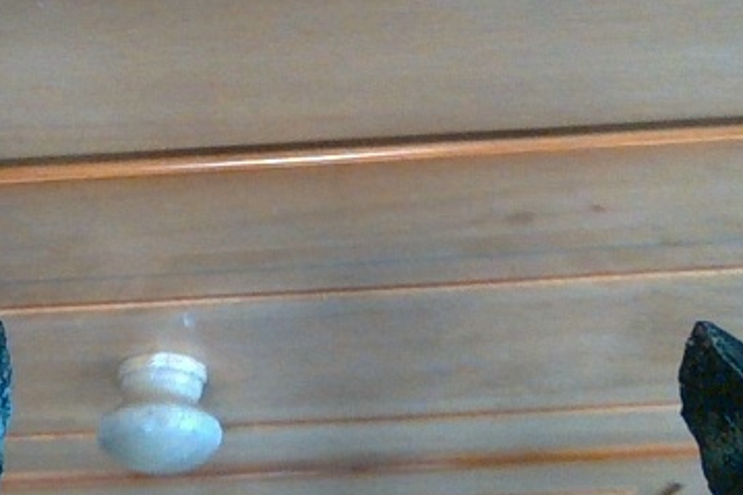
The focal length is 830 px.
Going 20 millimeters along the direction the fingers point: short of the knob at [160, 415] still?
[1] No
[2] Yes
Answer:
[2] Yes
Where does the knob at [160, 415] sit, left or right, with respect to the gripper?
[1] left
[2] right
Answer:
[1] left
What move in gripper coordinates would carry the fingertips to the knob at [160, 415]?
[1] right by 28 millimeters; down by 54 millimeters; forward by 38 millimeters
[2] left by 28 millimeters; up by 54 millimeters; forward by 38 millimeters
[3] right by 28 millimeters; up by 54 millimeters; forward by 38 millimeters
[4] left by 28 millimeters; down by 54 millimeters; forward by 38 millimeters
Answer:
[4] left by 28 millimeters; down by 54 millimeters; forward by 38 millimeters
